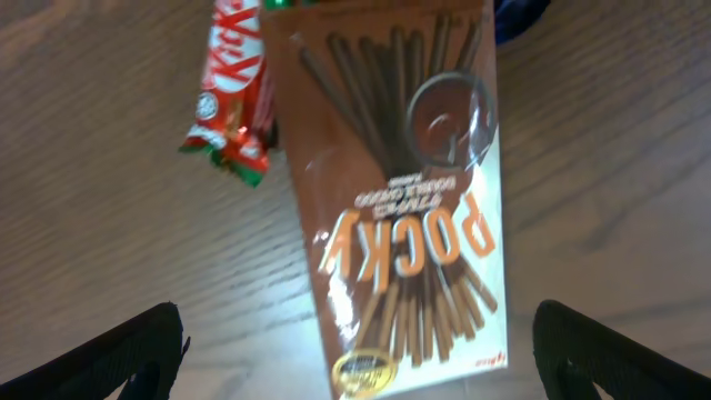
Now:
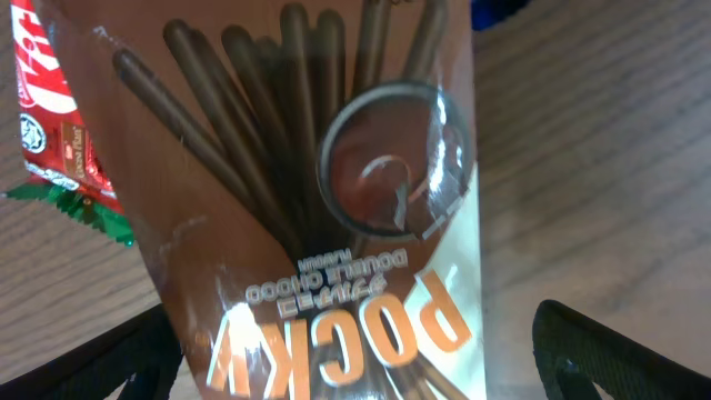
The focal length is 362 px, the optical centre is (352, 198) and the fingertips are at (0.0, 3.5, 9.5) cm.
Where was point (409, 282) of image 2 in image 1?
[455, 201]
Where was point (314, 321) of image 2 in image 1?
[395, 223]
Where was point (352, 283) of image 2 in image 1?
[421, 198]
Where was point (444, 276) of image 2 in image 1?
[478, 198]
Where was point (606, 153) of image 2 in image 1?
[583, 130]
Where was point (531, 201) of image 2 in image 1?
[534, 163]
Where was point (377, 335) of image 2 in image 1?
[434, 237]
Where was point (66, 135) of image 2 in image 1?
[231, 107]
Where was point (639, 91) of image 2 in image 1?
[602, 88]
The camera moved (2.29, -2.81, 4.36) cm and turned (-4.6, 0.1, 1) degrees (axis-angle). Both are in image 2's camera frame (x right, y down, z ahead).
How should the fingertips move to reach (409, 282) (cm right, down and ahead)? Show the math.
In image 1: (455, 201)
Lens distortion: small
Without the rotation = (455, 201) rotated by (4.6, -0.1, -1) degrees = (454, 170)
Parallax in y = 170 − 282 = -112 px
Pixels from centre = 170 − 198 = -28 px
Depth = (focal length × move down − pixels from centre × move ahead) ÷ parallax = (362 × (-2.81) − (-28) × 4.36) ÷ (-112) = (-1017.22 − (-122.08)) ÷ (-112) = -895.14 ÷ (-112) = 8.0 cm
Right of the camera = (x − centre x) × depth ÷ focal length = (409 − 352) × 8.0 ÷ 362 = 1.3 cm
Down from the camera = (y − centre y) × depth ÷ focal length = (282 − 198) × 8.0 ÷ 362 = 1.9 cm
From the fingertips = (right, down, depth) − fingertips = (1.3, 1.9, 8.0) − (0.0, 3.5, 9.5) = (1.3, -1.6, -1.5) cm
Between the fingers? no
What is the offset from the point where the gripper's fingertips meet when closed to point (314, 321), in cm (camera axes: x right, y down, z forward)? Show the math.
In image 1: (395, 223)
Lens distortion: small
Without the rotation = (395, 223) rotated by (4.6, -0.1, -1) degrees = (394, 193)
Parallax in y = 193 − 321 = -128 px
Pixels from centre = 193 − 198 = -5 px
Depth = (focal length × move down − pixels from centre × move ahead) ÷ parallax = (362 × (-2.81) − (-5) × 4.36) ÷ (-128) = (-1017.22 − (-21.8)) ÷ (-128) = -995.42 ÷ (-128) = 7.8 cm
Right of the camera = (x − centre x) × depth ÷ focal length = (314 − 352) × 7.8 ÷ 362 = -0.8 cm
Down from the camera = (y − centre y) × depth ÷ focal length = (321 − 198) × 7.8 ÷ 362 = 2.7 cm
From the fingertips = (right, down, depth) − fingertips = (-0.8, 2.7, 7.8) − (0.0, 3.5, 9.5) = (-0.8, -0.8, -1.7) cm
Between the fingers? maybe
